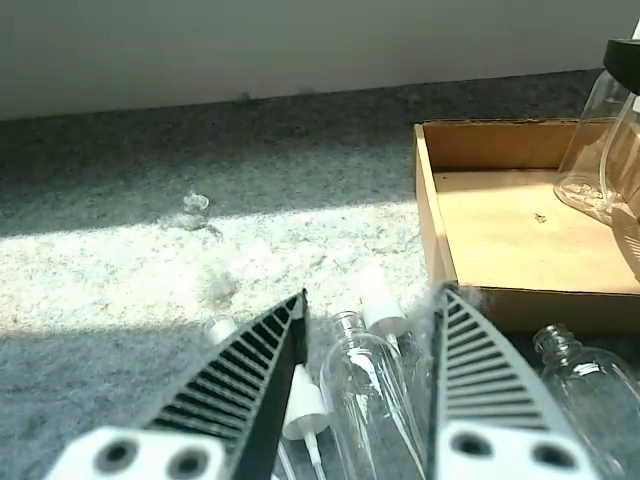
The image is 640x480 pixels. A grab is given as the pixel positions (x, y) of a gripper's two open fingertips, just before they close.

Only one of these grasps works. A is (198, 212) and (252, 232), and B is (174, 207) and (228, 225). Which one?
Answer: B

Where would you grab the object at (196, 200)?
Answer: [[188, 229], [212, 202]]

